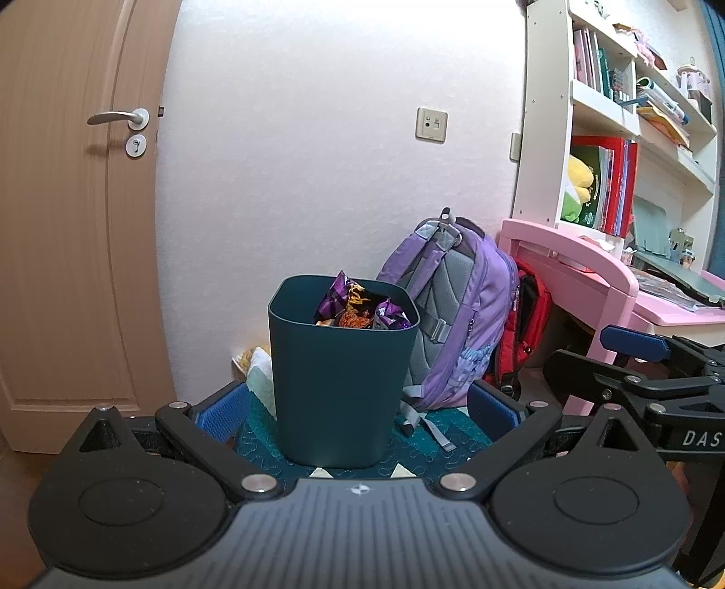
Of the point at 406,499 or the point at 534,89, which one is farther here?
the point at 534,89

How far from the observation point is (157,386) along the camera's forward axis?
80.8 cm

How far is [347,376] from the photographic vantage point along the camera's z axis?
18.17 inches

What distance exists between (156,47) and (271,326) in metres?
0.698

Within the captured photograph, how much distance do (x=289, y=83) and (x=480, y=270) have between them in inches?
24.16

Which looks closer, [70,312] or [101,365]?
[70,312]

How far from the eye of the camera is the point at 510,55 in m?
0.725

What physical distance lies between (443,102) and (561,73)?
334 millimetres

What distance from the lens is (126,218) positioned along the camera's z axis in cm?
62.7

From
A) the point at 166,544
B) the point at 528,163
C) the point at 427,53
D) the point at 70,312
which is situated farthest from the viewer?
the point at 528,163

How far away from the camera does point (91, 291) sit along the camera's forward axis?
0.639m

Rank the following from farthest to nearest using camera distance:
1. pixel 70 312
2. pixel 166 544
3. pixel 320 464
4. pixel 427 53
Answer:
pixel 427 53 > pixel 70 312 > pixel 320 464 > pixel 166 544

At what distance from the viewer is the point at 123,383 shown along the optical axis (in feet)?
2.482

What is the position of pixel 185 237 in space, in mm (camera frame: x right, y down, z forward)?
(-445, -165, 777)

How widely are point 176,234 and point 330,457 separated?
648mm

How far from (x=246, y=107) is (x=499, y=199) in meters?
0.718

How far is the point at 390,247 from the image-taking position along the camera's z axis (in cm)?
88.9

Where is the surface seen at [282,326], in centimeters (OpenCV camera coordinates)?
(-10.2, 3.0, 43.7)

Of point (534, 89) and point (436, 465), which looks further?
point (534, 89)

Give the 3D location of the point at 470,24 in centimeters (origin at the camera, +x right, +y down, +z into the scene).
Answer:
(30.2, -77.4, 67.8)

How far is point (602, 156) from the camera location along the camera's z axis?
2.203ft

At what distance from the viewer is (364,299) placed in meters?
0.612

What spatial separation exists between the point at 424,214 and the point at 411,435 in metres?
0.549
